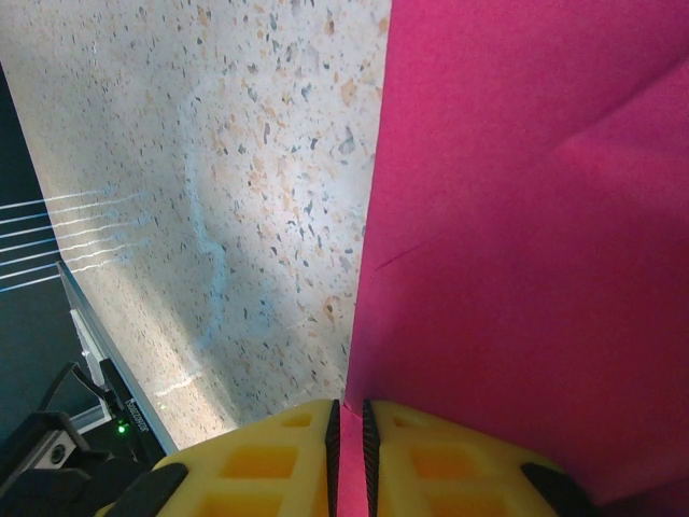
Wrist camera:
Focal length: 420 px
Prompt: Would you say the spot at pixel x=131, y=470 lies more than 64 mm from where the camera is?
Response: Yes.

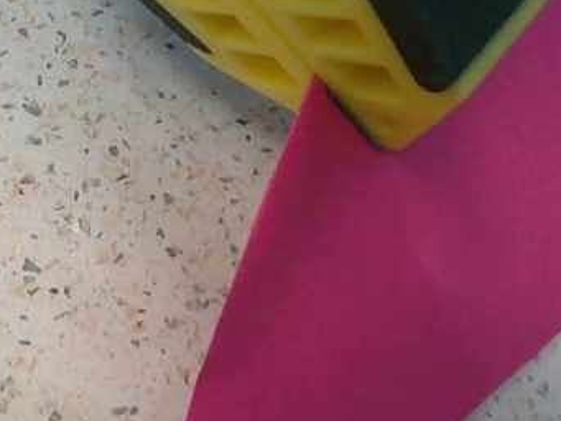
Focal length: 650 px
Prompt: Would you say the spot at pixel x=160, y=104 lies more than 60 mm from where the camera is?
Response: Yes.

